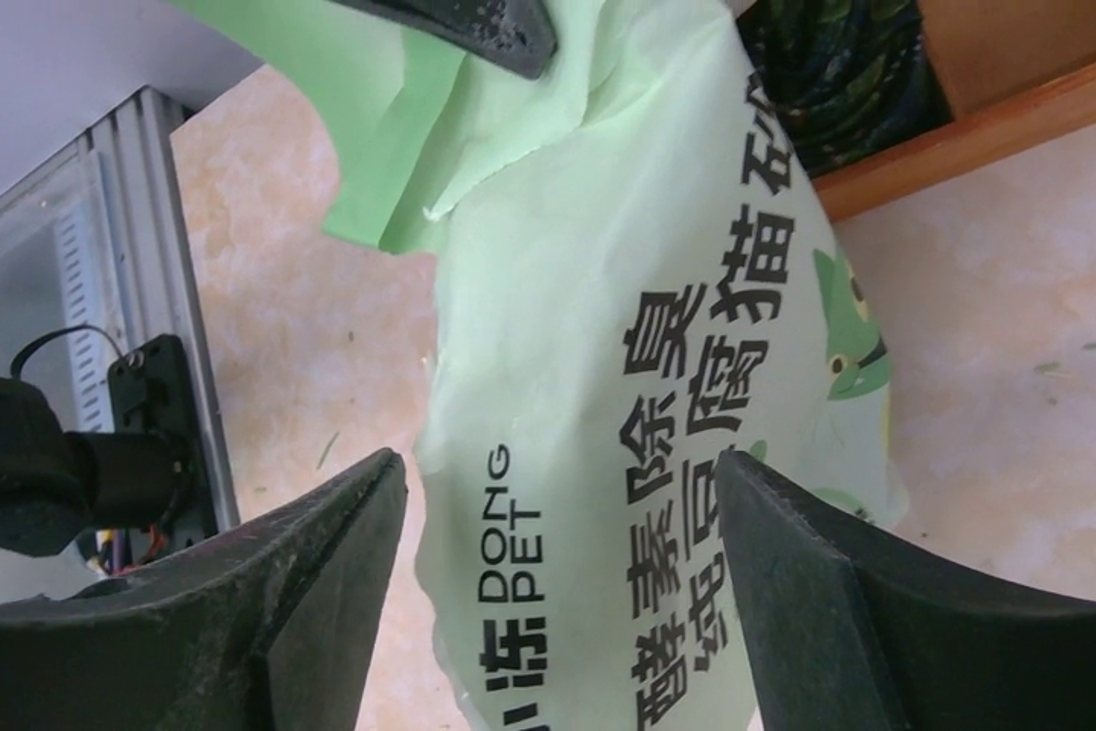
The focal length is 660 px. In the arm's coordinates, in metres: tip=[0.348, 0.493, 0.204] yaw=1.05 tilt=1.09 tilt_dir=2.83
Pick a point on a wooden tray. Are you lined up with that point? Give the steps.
Wooden tray: at (1095, 38)
Going straight down, the gripper lands at: (564, 460)
Error right in the image ≈ 0.172 m
Error up in the image ≈ 0.181 m
Image right, in the arm's axes = (cos(yaw), sin(yaw)) = (cos(1.05), sin(1.05)) = (0.498, 0.867)
Image up, in the arm's axes = (-sin(yaw), cos(yaw)) = (-0.867, 0.498)
Move = error right * image right + error up * image up = 0.172 * (0.498, 0.867) + 0.181 * (-0.867, 0.498) = (-0.071, 0.239) m
Goal = tip + move = (0.348, 0.493) + (-0.071, 0.239) = (0.277, 0.732) m
Length of the move = sqrt((-0.071)^2 + 0.239^2) = 0.249 m
Lined up (within 0.02 m)? 0.249 >= 0.02, so no
